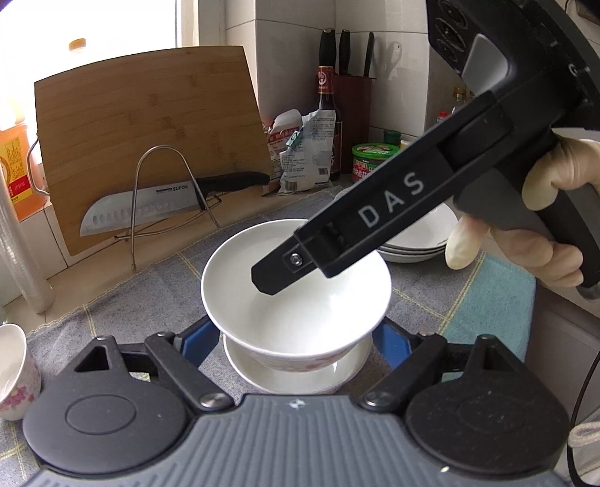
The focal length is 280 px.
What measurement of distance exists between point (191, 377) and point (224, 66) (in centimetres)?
46.2

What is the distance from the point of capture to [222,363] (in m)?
0.225

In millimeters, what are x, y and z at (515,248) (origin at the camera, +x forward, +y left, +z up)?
(97, -96, 1)

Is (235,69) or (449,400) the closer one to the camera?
(449,400)

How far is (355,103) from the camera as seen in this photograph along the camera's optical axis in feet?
1.754

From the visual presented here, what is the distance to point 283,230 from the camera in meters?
0.191

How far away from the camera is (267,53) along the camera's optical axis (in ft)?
1.488

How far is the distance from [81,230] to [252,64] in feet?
1.407

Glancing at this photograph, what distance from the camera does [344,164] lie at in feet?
1.954

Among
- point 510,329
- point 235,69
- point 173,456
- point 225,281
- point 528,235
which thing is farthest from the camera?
point 235,69

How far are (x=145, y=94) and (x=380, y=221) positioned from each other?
15.34 inches

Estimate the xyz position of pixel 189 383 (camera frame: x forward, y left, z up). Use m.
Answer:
(0.064, 0.029, -0.035)

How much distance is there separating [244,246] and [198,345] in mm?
81

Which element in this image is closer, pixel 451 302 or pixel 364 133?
pixel 451 302

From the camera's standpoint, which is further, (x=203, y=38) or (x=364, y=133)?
(x=364, y=133)

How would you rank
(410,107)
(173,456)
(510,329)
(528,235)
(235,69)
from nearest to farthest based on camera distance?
(173,456) < (528,235) < (510,329) < (235,69) < (410,107)

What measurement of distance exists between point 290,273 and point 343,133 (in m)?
0.519

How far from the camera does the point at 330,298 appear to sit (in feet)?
0.592

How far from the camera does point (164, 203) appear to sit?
342 millimetres

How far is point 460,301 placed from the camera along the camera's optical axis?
28.1 cm

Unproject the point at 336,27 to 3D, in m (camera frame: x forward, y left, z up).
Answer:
(0.536, -0.095, 0.564)

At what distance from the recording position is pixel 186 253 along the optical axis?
0.364m
